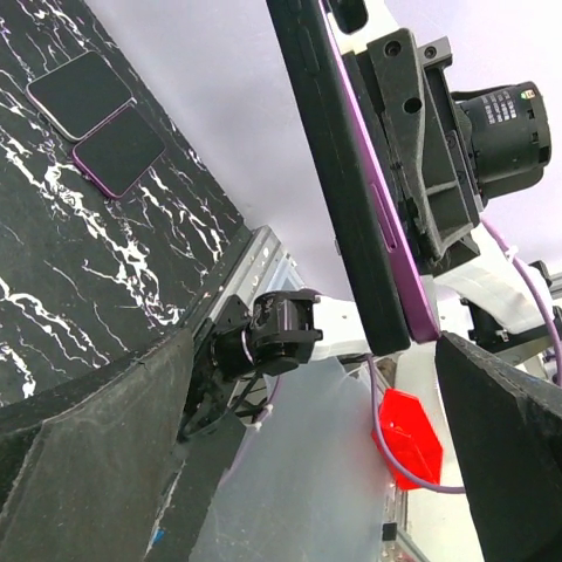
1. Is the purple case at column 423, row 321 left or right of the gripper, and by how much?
right: 1.2 inches
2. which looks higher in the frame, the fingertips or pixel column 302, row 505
the fingertips
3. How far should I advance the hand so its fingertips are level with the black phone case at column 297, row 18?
1.5 inches
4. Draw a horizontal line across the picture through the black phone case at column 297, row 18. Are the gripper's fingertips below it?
yes
